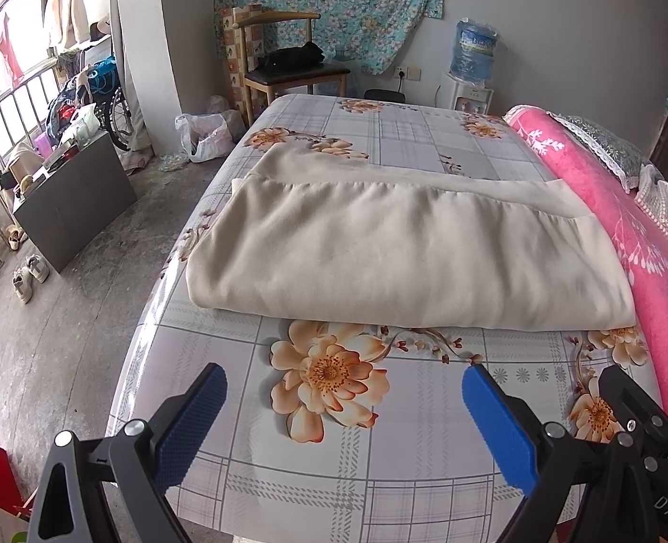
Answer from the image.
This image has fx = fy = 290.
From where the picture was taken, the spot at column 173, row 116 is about one thousand two hundred sixty-eight millimetres away.
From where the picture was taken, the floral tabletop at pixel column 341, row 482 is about one hundred sixty-eight millimetres away.
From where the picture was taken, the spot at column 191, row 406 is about seventy-nine millimetres away.
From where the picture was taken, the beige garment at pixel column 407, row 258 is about two hundred forty-three millimetres away.
